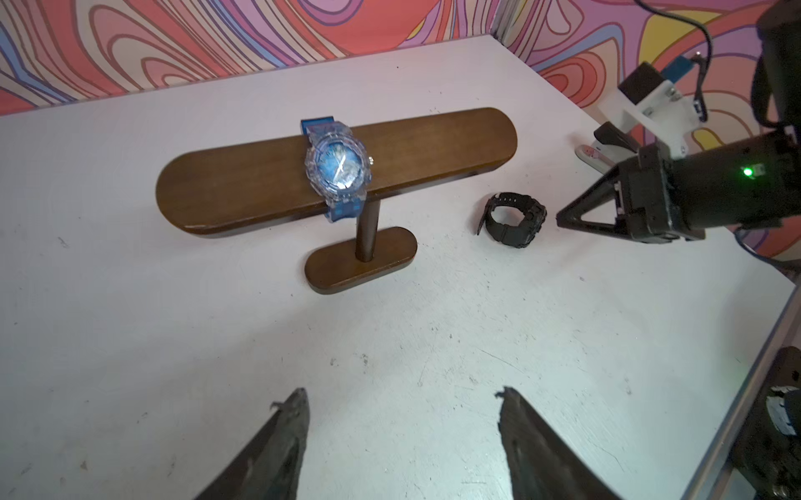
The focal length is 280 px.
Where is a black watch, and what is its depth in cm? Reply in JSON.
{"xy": [518, 235], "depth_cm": 33.9}
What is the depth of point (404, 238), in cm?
33.0
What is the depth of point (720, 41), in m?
0.438
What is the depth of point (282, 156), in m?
0.170
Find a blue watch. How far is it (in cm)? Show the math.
Location: (338, 160)
Opposite edges: (306, 172), (372, 163)
Size in the image = sqrt((372 - 306)^2 + (172 - 163)^2) = 67 px
Real size: about 3.9 cm
Distance = focal length * real size / size in the image = 280 * 3.9 / 67 = 16.3 cm
